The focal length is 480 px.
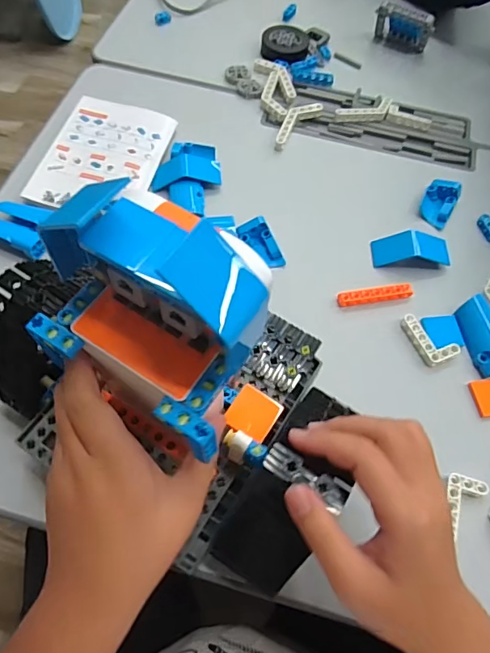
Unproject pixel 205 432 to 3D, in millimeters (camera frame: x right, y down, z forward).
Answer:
(-18, 49, 220)

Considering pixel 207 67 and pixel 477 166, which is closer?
pixel 477 166

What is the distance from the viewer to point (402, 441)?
0.257m

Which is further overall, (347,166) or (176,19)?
(176,19)

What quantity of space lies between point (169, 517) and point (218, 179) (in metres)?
0.340

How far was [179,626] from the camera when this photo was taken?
48.2cm

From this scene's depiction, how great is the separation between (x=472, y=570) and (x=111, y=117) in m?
0.531

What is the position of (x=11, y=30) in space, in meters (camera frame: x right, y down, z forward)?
(-0.725, -0.922, 1.484)

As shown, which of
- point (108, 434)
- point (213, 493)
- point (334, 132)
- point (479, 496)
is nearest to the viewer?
point (108, 434)

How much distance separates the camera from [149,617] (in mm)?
474

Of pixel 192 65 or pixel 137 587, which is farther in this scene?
pixel 192 65

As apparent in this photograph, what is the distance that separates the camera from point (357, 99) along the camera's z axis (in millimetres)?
558

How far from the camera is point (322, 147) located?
20.72 inches

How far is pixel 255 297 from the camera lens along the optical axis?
195mm

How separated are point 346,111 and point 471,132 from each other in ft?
0.480

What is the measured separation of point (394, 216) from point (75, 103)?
35.9 cm

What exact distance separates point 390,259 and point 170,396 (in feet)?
0.990

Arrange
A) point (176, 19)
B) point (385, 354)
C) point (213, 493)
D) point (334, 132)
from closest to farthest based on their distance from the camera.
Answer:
1. point (213, 493)
2. point (385, 354)
3. point (334, 132)
4. point (176, 19)

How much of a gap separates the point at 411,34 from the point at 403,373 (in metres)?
0.444

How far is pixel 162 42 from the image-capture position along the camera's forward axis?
1.932 feet

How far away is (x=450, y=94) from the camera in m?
0.568

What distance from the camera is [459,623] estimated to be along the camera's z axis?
227mm

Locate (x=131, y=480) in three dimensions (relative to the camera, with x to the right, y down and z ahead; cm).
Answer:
(-5.8, 7.9, 24.5)
